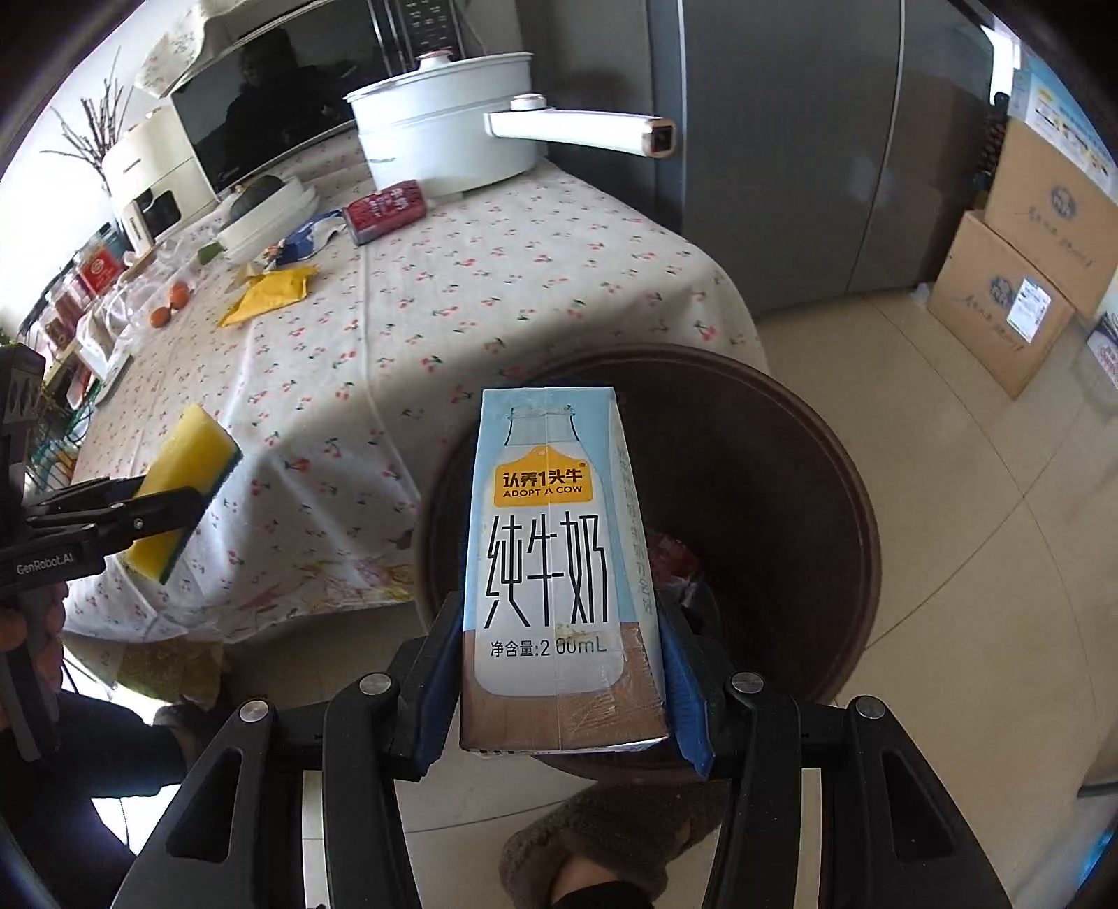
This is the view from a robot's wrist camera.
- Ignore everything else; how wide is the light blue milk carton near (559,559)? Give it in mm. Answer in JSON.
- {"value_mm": 46}
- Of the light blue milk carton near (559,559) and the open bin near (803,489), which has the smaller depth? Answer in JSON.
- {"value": "light blue milk carton"}
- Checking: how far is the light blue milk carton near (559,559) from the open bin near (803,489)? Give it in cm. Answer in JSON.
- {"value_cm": 21.2}
